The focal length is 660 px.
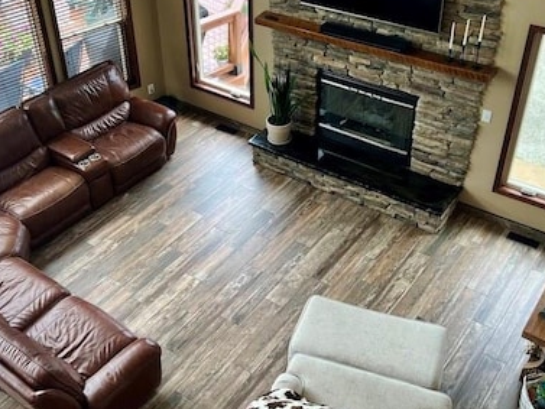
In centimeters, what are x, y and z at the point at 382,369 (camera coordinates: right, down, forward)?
(69, 103, 426)

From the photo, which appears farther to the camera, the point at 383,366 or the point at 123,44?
the point at 123,44

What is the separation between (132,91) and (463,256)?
4.41 metres

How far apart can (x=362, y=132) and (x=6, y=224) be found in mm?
3580

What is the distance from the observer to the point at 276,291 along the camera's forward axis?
222 inches

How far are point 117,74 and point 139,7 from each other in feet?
3.32

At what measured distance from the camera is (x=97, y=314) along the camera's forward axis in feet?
15.8

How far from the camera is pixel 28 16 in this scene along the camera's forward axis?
659cm

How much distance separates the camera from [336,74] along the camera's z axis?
6.67m

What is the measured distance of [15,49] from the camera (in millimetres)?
6615

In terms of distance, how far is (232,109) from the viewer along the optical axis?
25.7 ft

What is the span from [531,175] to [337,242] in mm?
1834

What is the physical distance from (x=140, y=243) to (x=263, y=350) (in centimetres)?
170

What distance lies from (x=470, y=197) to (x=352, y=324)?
254 centimetres

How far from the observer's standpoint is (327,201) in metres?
6.65

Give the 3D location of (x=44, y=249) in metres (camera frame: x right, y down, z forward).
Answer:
(-2.12, 0.41, 6.04)

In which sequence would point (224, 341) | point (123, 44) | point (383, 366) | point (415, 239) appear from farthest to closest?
point (123, 44) → point (415, 239) → point (224, 341) → point (383, 366)

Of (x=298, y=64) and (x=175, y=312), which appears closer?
(x=175, y=312)

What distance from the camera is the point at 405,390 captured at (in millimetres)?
4040

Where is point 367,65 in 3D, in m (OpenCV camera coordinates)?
(0.92, -1.35, 6.37)

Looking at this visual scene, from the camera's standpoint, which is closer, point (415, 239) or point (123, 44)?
point (415, 239)

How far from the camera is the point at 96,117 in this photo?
6.93 m

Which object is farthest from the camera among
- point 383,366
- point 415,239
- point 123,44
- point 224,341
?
point 123,44
